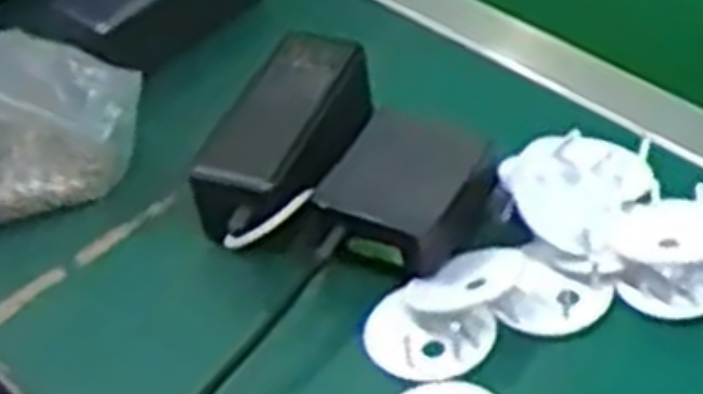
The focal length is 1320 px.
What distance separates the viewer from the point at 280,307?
0.634 m

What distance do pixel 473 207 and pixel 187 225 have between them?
15.1 cm

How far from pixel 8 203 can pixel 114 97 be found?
9.0cm

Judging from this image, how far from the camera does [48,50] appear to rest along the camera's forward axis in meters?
0.704

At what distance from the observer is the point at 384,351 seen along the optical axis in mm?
643

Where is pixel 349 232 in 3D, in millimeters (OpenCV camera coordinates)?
(-1, 18, 652)

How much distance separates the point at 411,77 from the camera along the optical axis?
0.830 m

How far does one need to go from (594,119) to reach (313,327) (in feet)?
0.971

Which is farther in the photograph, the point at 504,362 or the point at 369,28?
the point at 369,28

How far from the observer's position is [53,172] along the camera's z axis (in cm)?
71.9

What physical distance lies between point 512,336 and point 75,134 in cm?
25.5

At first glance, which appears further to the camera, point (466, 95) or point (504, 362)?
point (466, 95)

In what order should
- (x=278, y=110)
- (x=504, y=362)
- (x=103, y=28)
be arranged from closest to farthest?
1. (x=504, y=362)
2. (x=278, y=110)
3. (x=103, y=28)

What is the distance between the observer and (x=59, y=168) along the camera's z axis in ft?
2.358

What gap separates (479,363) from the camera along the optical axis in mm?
631

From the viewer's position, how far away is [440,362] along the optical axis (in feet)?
2.065

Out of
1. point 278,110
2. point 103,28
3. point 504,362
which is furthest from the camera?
point 103,28

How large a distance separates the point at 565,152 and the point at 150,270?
0.726 feet

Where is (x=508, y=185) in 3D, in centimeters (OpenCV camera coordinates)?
(8.0, -0.6, 66.5)

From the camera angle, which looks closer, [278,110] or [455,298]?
[455,298]

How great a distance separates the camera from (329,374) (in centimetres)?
62.7

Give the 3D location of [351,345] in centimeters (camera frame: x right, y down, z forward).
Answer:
(0.0, 7.2, 64.3)
